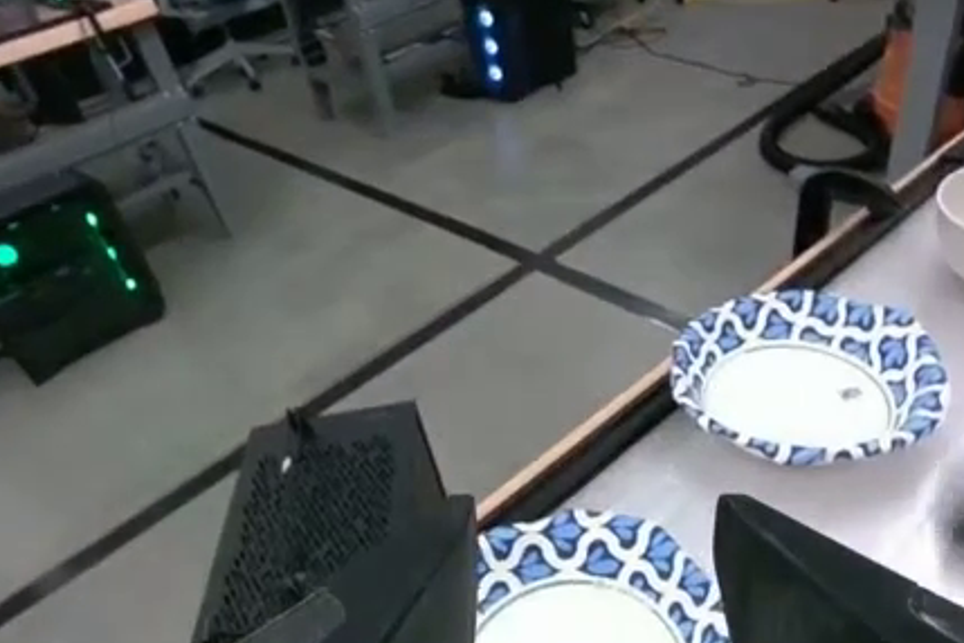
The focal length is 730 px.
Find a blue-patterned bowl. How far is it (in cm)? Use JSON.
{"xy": [828, 394], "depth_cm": 53.5}
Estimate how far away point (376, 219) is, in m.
2.672
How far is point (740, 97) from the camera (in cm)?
305.4
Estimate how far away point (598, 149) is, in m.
2.902
